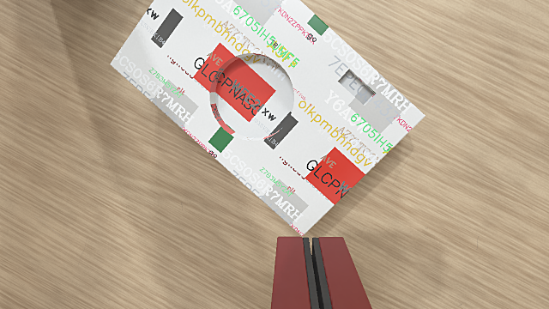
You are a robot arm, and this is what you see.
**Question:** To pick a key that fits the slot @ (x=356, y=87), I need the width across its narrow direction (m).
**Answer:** 0.007 m

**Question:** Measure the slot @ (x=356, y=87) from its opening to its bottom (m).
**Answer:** 0.005 m

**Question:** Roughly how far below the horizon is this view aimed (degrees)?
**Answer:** 76 degrees

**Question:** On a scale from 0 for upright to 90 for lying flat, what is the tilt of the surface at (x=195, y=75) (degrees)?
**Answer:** 90 degrees

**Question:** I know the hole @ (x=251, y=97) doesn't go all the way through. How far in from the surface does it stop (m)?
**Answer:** 0.008 m

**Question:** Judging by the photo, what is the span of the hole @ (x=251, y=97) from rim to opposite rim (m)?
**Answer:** 0.039 m

